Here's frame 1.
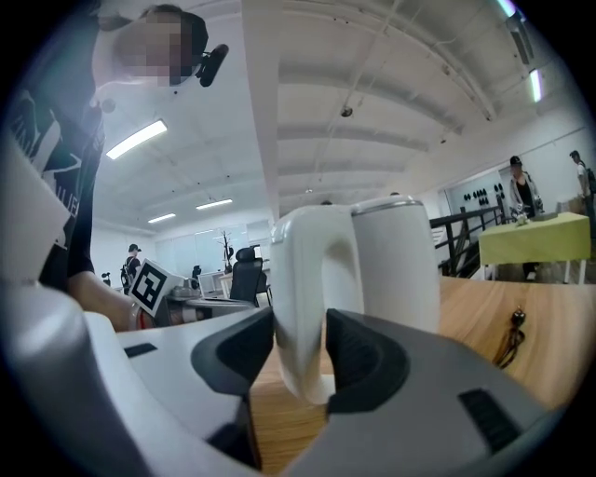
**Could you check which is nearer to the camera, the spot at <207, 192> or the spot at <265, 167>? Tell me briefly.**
Looks like the spot at <265, 167>.

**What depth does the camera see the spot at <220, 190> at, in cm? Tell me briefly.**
Depth: 471 cm.

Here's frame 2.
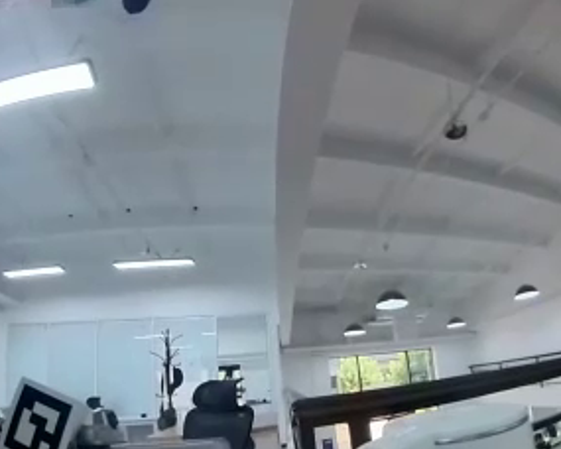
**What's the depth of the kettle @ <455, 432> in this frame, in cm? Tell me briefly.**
About 14 cm.

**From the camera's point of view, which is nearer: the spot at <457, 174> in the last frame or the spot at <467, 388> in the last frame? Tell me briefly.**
The spot at <467, 388> in the last frame is nearer.

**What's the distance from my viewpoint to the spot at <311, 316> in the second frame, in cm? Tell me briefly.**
Estimated at 666 cm.

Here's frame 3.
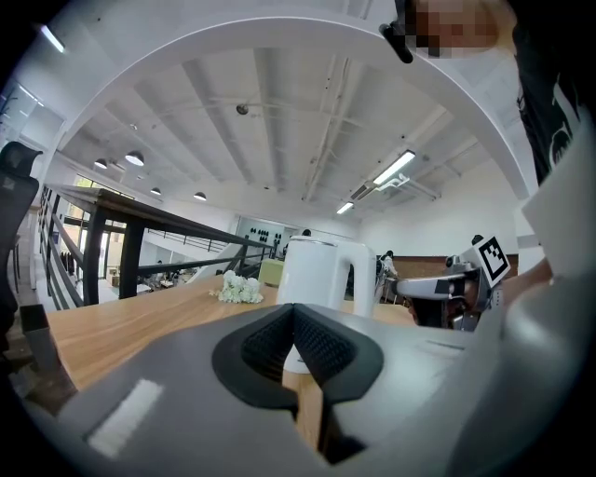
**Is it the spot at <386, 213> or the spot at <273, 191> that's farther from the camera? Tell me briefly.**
It's the spot at <273, 191>.

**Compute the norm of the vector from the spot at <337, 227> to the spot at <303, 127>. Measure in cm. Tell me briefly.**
About 489 cm.

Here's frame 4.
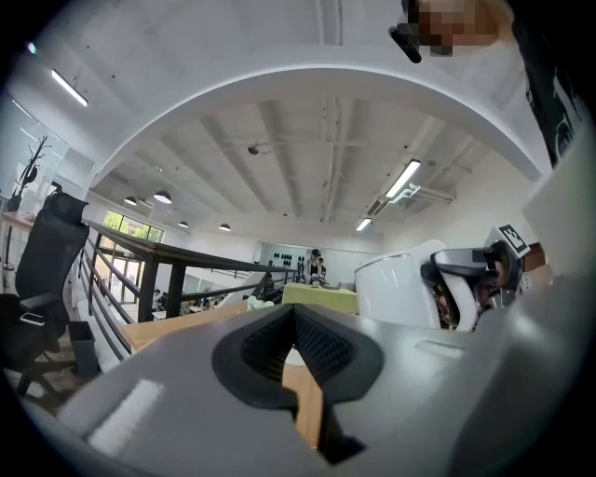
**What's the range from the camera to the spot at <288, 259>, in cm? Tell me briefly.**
Close to 695 cm.

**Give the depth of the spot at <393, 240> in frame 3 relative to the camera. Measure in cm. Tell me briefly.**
425 cm or so.

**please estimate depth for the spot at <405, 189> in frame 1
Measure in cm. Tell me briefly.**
About 557 cm.

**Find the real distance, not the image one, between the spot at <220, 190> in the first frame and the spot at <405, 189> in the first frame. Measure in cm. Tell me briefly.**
I'd say 808 cm.

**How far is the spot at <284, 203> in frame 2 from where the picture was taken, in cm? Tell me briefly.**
It's 207 cm away.

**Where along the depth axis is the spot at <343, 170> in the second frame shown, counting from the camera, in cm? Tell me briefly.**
Depth: 424 cm.

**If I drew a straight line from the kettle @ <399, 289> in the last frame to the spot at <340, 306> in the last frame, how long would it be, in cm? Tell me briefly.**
About 226 cm apart.

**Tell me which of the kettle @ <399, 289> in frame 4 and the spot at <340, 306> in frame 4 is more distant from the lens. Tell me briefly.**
I think the spot at <340, 306> in frame 4.

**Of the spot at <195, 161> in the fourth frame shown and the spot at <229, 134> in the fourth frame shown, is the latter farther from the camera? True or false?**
False

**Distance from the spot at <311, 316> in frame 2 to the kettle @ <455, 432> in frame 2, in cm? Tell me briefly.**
681 cm

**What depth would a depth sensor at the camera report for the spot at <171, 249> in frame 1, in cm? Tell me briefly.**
Looks like 480 cm.

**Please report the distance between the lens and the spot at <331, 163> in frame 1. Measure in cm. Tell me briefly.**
I'd estimate 473 cm.

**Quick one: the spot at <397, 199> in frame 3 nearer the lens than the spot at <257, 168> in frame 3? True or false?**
True

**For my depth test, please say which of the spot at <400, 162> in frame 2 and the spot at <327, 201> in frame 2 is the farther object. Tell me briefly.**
The spot at <327, 201> in frame 2 is the more distant one.

